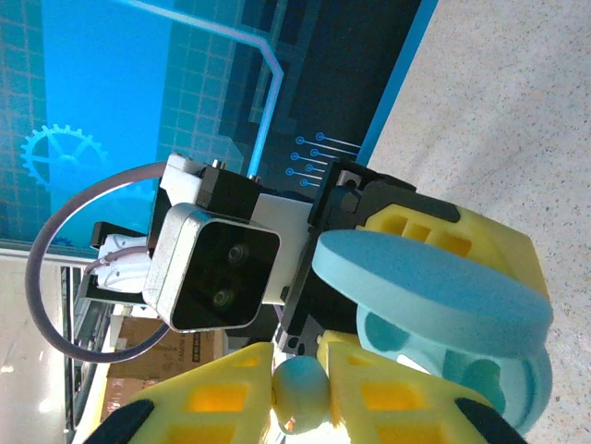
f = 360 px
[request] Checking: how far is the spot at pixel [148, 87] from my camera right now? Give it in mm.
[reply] 652 millimeters
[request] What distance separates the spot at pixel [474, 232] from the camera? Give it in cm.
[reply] 11.0 centimeters
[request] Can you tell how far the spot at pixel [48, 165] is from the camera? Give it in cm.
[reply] 69.1 centimeters
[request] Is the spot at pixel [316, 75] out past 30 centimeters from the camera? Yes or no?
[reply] yes
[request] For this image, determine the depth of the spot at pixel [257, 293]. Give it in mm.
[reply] 145 millimeters
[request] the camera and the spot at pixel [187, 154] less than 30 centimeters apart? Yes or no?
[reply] no
